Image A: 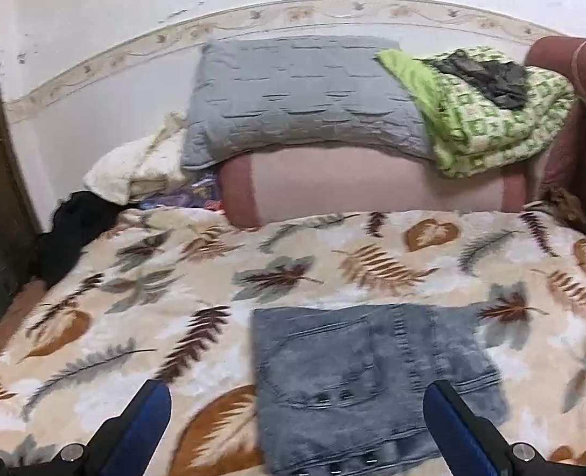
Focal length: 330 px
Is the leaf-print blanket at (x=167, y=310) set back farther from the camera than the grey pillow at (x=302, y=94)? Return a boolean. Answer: False
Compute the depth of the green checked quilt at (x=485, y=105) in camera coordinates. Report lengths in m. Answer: 0.596 meters
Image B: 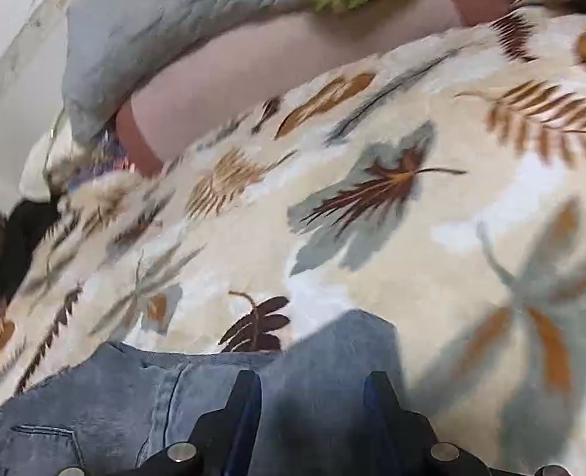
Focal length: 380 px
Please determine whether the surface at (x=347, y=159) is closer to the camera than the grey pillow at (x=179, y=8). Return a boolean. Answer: True
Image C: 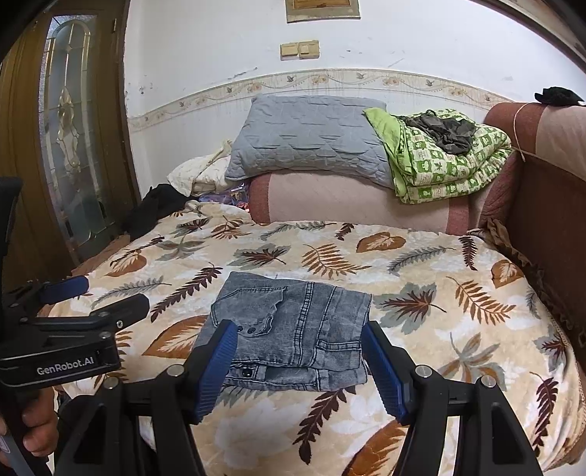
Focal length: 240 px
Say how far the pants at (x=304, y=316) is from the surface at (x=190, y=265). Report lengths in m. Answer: 0.368 meters
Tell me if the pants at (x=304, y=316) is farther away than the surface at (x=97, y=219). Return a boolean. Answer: False
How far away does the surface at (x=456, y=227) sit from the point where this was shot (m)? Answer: 0.673 meters
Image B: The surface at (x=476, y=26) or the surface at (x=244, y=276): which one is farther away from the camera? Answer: The surface at (x=476, y=26)
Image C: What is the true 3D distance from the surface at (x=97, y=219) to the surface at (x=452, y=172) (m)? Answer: 1.570 meters
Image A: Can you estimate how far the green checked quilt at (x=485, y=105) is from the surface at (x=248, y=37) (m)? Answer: 0.674 meters
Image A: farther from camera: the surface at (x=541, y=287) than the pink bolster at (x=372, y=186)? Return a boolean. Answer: False
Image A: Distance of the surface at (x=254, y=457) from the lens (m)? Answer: 0.269 meters
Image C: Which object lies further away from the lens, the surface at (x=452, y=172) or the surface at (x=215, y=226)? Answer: The surface at (x=215, y=226)
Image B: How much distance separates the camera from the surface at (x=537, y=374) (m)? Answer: 0.129 meters
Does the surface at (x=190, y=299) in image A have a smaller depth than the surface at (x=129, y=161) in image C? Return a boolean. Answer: True
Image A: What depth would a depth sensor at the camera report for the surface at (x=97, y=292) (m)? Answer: 0.551 meters
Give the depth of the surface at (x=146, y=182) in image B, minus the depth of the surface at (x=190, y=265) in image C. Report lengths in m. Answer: 0.133 meters
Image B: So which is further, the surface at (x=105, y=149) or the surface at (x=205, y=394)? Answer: The surface at (x=105, y=149)
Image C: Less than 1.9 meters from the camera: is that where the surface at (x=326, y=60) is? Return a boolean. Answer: True
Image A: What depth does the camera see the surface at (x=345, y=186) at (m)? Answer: 0.752 meters
